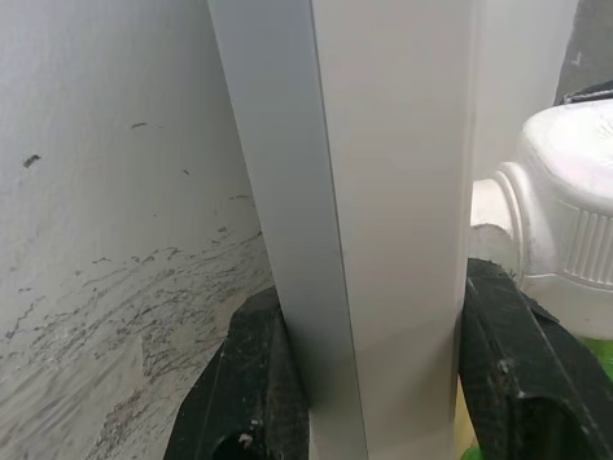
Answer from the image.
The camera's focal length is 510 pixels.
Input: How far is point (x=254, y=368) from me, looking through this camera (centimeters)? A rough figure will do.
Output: That's 7 cm.
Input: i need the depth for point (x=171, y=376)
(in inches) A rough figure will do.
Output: Estimated at 5 in.
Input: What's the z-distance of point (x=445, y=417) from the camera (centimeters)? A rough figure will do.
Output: 9 cm.
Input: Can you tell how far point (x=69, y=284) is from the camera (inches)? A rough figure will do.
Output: The camera is 4 in from point (x=69, y=284).
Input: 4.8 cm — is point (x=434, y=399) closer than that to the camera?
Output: no
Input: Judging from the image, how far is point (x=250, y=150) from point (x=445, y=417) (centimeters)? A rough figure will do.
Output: About 6 cm.
